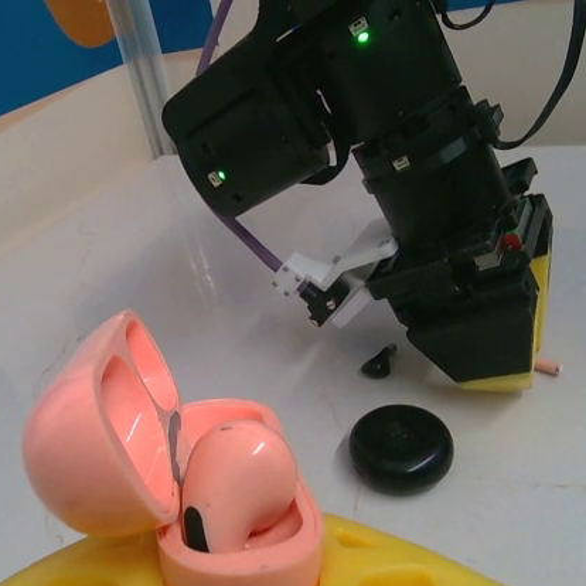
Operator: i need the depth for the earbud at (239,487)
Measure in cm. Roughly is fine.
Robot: I'd estimate 7 centimetres.
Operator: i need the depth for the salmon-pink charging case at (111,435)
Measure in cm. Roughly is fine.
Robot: I'd estimate 6 centimetres.
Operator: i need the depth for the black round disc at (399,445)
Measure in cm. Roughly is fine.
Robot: I'd estimate 26 centimetres.
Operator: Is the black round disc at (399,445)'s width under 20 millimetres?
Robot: No.
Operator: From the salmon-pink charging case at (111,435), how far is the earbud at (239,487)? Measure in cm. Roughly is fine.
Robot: Estimated: 2 centimetres.
